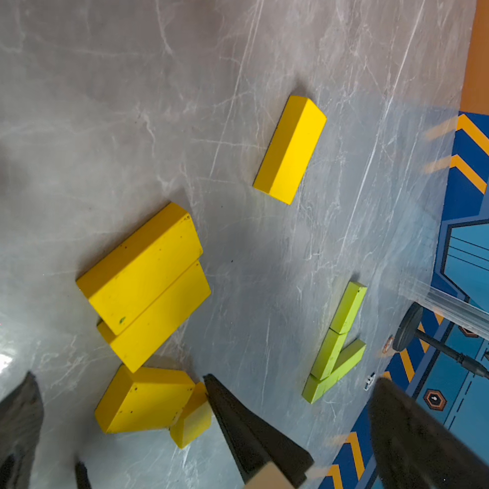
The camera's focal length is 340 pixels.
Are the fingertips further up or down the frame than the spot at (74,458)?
up
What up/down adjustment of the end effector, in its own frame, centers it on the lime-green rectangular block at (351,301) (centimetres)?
down by 19.0
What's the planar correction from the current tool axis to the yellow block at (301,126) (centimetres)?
right by 5.7 / up by 3.6
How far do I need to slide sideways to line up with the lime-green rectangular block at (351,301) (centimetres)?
right by 17.3
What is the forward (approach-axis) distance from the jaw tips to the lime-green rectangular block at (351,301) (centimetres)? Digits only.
25.2
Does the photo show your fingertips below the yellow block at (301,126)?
yes
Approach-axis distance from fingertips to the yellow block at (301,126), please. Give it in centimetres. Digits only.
14.5
